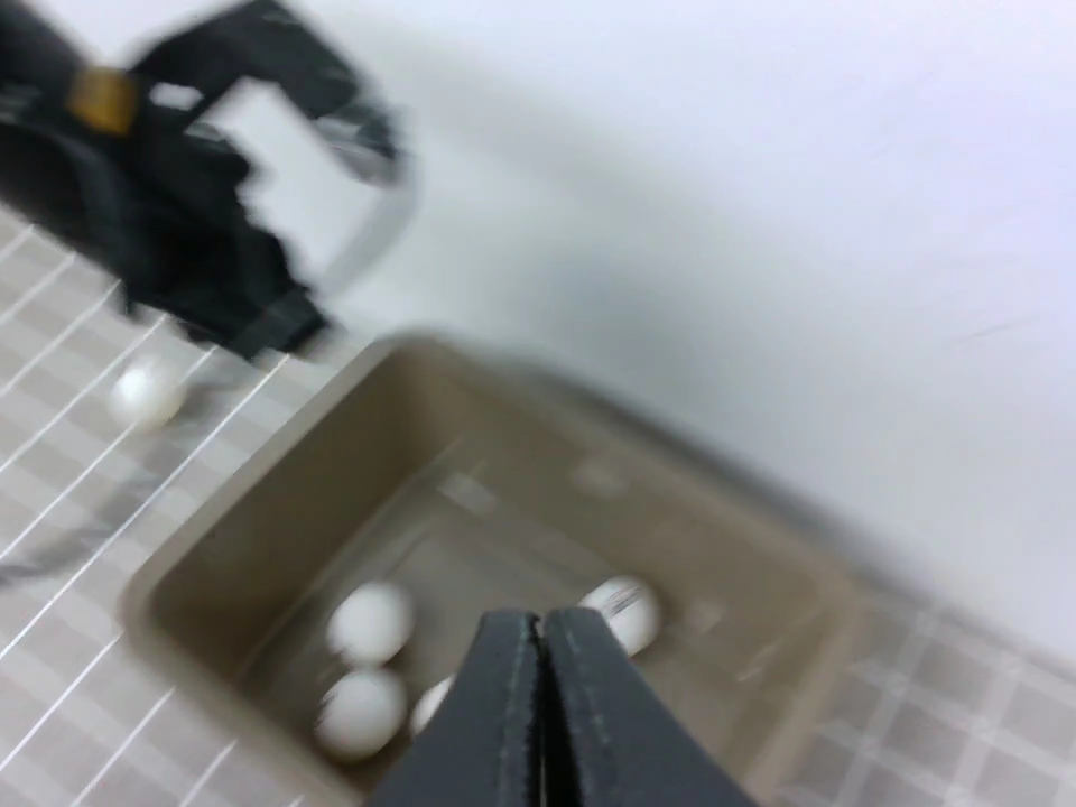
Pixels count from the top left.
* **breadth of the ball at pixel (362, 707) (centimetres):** 5
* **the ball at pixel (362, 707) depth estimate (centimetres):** 53
